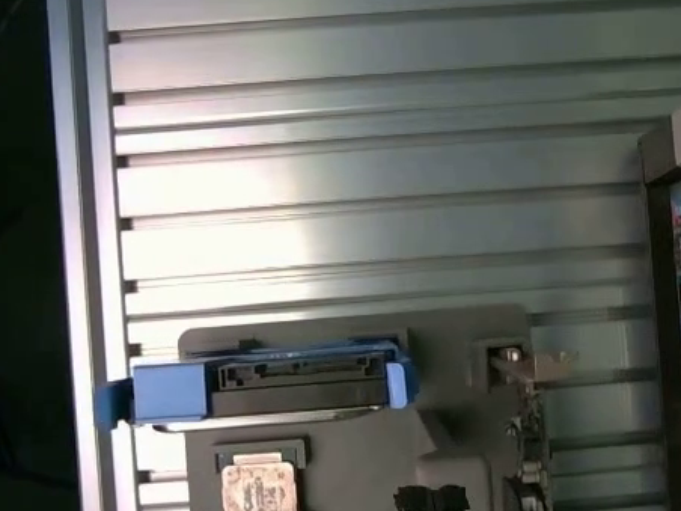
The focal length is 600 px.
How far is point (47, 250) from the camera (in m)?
1.188
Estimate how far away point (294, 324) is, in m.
0.369
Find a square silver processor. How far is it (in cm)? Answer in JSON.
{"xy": [261, 507], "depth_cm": 35.0}
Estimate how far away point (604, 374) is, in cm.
37.5
